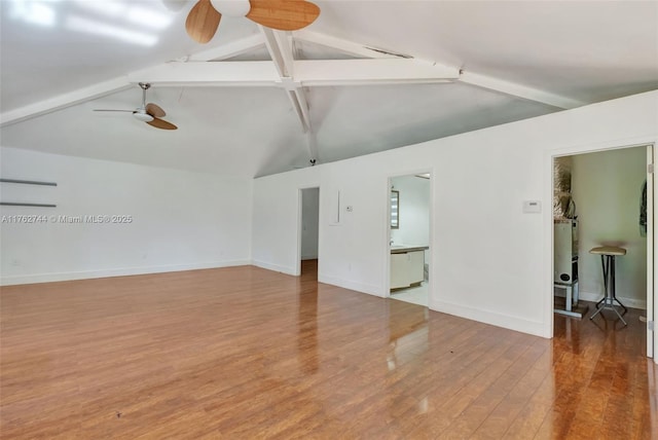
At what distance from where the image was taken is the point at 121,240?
262 inches

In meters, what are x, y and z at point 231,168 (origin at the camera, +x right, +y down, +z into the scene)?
(-2.61, -1.40, 7.82)

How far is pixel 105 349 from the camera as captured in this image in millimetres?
2873

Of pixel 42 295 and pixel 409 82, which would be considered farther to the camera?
pixel 42 295

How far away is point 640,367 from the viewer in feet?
8.41

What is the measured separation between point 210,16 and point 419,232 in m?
6.53

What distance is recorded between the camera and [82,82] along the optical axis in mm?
4051

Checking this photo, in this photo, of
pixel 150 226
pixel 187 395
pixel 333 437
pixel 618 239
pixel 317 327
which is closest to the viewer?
pixel 333 437

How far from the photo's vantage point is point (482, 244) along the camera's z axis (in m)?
3.80

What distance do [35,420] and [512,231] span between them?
15.0 ft

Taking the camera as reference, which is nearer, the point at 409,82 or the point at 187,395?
the point at 187,395

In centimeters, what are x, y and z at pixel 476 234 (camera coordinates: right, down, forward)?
(196, 20, 387)

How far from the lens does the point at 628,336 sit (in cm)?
327

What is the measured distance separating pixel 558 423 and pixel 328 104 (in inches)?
197

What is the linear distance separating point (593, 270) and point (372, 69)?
4.91 metres

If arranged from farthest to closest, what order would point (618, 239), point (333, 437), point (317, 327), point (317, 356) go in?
point (618, 239)
point (317, 327)
point (317, 356)
point (333, 437)

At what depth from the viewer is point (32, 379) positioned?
2295mm

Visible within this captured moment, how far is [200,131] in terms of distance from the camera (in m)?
6.02

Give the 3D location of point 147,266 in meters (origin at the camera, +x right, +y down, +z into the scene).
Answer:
(-4.37, 1.13, 7.00)

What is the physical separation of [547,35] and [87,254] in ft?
27.4

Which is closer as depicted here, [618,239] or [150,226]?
[618,239]

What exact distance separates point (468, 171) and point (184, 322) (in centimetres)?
422

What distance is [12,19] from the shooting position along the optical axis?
257 cm
